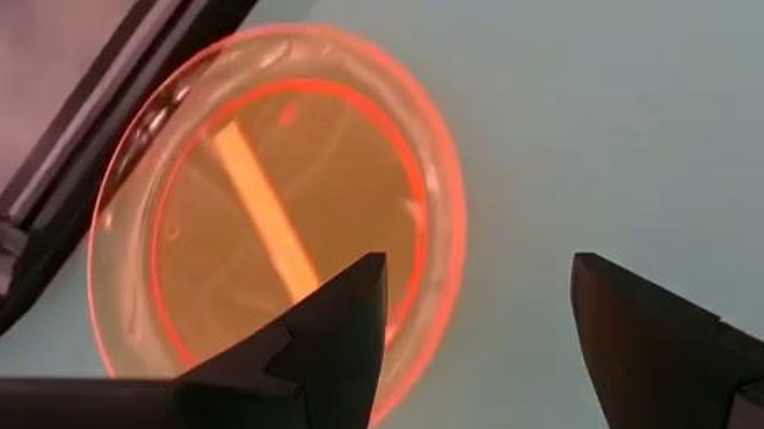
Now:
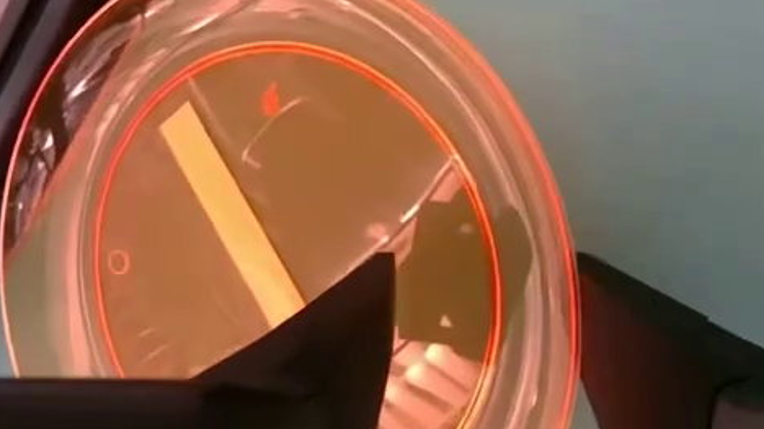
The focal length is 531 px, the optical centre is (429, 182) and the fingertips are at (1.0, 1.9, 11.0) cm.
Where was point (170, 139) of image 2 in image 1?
[221, 146]
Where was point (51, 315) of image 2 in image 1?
[118, 271]
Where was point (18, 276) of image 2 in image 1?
[100, 243]
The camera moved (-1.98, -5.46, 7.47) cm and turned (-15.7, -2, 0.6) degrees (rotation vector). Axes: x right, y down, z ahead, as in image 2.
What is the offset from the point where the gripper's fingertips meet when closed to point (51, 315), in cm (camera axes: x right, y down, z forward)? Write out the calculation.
Match in image 1: (118, 271)
Lens distortion: small
Without the rotation = (118, 271) rotated by (15.7, 2, -0.6) degrees = (145, 127)
Parallax in y = 127 - 315 = -188 px
Pixels from centre = 127 - 182 = -55 px
Depth = (focal length · move down - pixels from centre · move ahead) / parallax = (531 · (-5.46) - (-55) · 7.47) / (-188) = (-2899.26 - (-410.85)) / (-188) = -2488.41 / (-188) = 13.2 cm
Right of the camera = (x - centre x) · depth / focal length = (51 - 429) · 13.2 / 531 = -9.4 cm
Down from the camera = (y - centre y) · depth / focal length = (315 - 182) · 13.2 / 531 = 3.3 cm
Offset = (right, down, depth) - fingertips = (-9.4, 3.3, 13.2) - (1.0, 1.9, 11.0) = (-10.4, 1.4, 2.2) cm
If I closed now, would that point be between the fingertips? no
